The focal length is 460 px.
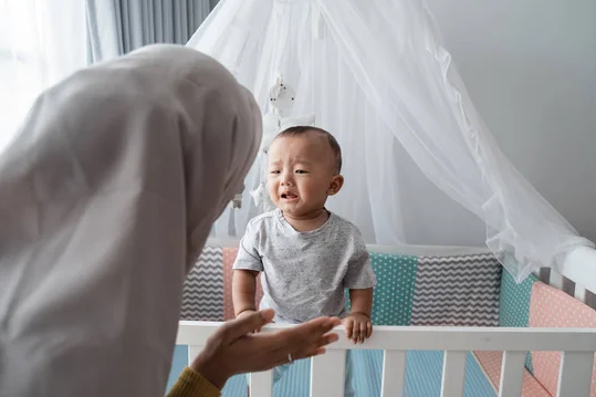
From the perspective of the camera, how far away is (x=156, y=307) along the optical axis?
1.24 feet

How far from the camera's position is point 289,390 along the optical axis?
1.49 meters

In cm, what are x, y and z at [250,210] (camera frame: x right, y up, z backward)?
(-19, -5, -183)

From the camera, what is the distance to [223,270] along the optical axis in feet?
5.81

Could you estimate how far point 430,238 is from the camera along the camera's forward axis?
208cm

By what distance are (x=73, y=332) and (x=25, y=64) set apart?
1.39m

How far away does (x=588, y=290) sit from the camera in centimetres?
128

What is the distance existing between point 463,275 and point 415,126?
2.41 feet

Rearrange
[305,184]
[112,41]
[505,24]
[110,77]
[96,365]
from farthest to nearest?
1. [505,24]
2. [112,41]
3. [305,184]
4. [110,77]
5. [96,365]

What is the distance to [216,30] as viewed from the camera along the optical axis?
1.38m

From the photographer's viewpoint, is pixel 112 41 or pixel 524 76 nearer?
pixel 112 41

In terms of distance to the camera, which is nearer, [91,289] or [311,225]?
[91,289]

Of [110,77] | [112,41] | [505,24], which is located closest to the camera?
[110,77]

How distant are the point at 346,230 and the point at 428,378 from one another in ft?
2.34

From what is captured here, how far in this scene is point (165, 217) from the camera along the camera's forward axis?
15.0 inches

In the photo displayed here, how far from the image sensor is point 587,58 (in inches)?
74.2

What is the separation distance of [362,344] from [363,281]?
0.91 feet

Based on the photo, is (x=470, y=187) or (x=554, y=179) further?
(x=554, y=179)

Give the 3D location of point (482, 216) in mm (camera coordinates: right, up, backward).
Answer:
(560, -54, -1372)

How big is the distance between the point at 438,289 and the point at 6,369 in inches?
64.2

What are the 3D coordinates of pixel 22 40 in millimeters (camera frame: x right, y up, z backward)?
(-844, 485, -1433)

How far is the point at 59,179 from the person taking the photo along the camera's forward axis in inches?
14.8

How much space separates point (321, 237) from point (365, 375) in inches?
26.2
